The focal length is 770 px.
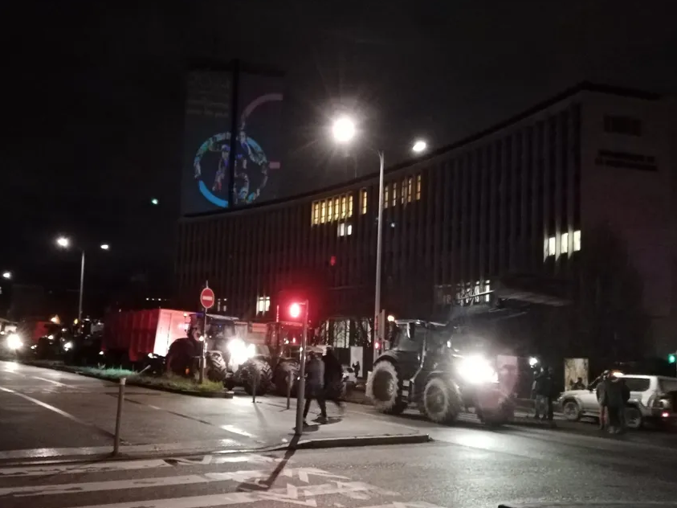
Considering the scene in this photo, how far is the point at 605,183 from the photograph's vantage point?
183 ft

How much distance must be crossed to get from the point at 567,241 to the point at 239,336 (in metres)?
36.3

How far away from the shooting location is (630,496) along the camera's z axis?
10336 mm

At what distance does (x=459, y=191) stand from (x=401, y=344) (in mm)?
49752

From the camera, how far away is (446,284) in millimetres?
67466

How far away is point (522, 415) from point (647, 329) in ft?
77.5

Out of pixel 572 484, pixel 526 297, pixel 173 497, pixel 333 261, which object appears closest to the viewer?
pixel 173 497

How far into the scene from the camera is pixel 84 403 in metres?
19.0

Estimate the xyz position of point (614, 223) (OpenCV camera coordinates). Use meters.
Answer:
(19.24, -2.13, 54.56)

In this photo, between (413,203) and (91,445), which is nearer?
(91,445)

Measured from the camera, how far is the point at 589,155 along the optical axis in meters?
55.6

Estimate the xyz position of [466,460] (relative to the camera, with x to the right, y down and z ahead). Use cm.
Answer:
(209, 340, 1260)

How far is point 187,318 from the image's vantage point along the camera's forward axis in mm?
29310

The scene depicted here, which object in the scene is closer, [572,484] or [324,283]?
[572,484]

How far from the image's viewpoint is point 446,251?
70221 millimetres

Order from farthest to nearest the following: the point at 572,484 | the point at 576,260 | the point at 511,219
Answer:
the point at 511,219
the point at 576,260
the point at 572,484

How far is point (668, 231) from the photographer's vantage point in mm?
55632

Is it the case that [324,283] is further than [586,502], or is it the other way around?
[324,283]

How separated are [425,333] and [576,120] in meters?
40.7

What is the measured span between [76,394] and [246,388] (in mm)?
5296

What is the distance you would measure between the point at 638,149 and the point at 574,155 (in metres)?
4.38

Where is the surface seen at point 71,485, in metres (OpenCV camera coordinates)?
(-3.34, 2.89, 9.43)

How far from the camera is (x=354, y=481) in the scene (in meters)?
10.3
